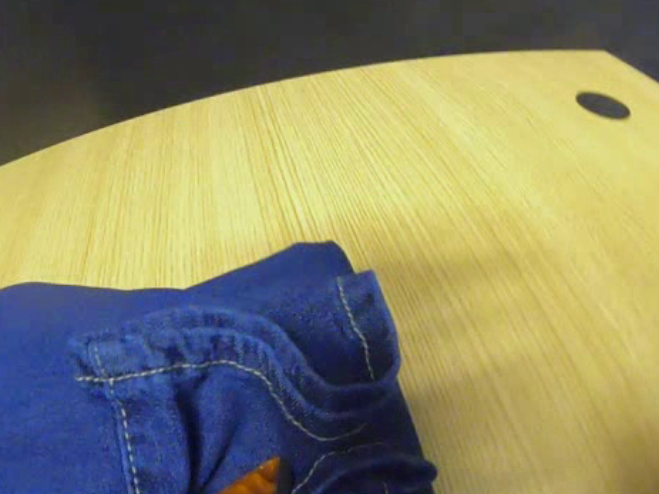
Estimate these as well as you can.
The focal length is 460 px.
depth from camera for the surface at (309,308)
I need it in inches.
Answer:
6.8in
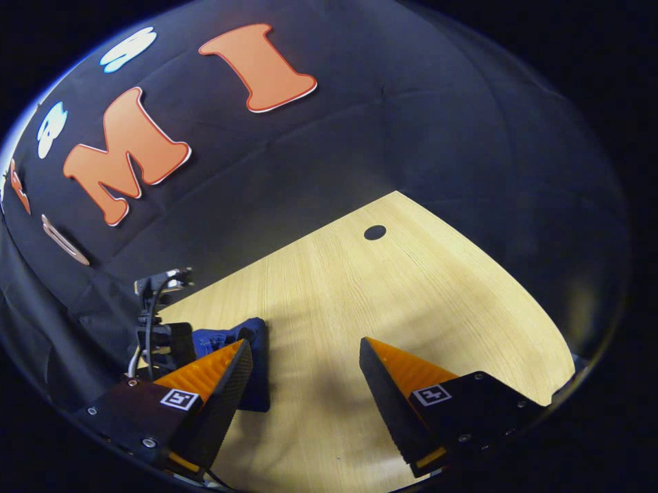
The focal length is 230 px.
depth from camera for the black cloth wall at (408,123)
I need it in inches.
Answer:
17.5in
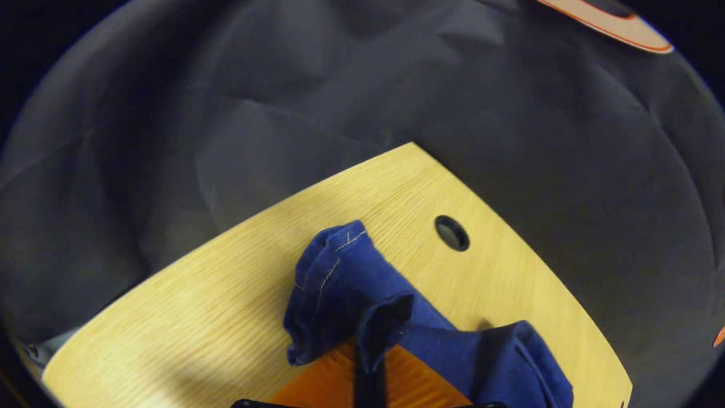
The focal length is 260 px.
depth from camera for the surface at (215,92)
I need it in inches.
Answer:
13.3in
